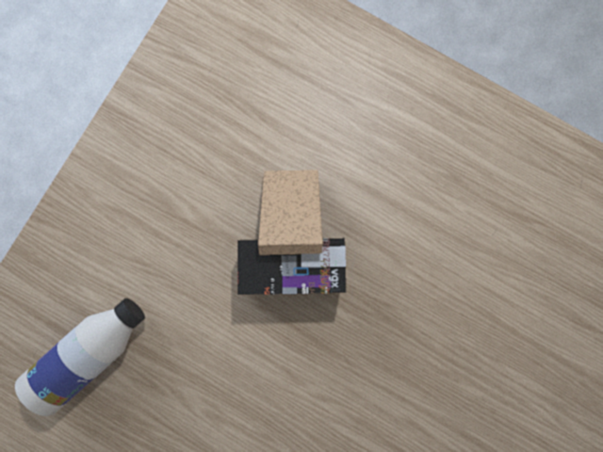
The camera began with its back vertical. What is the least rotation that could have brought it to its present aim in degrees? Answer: about 86°
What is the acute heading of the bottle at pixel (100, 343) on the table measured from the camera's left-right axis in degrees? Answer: about 42°
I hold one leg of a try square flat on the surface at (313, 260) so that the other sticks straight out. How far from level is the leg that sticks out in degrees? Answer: about 90°
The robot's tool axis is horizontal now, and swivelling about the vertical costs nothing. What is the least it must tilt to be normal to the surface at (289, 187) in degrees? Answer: about 49°
